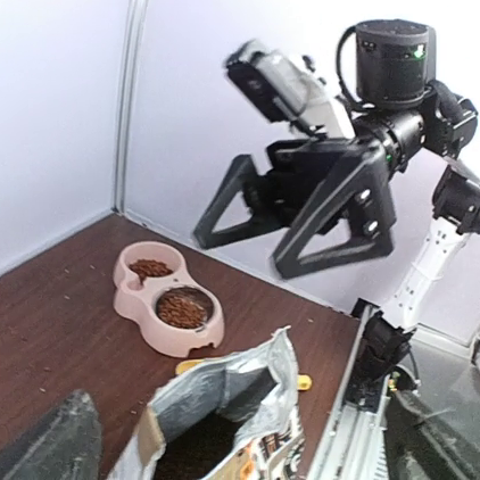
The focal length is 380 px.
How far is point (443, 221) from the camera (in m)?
0.517
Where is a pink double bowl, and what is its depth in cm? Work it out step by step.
Location: (135, 297)
Opposite edges: (136, 324), (193, 279)
Span in pixels = √((193 - 136)² + (324 - 279)²) = 73 px
Physical span ≈ 14.2 cm
Depth = focal length × physical span / span in pixels = 380 × 14.2 / 73 = 73.9 cm
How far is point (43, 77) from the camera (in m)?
0.686
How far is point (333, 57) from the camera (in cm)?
70.0
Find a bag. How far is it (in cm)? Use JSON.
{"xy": [232, 406], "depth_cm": 33.9}
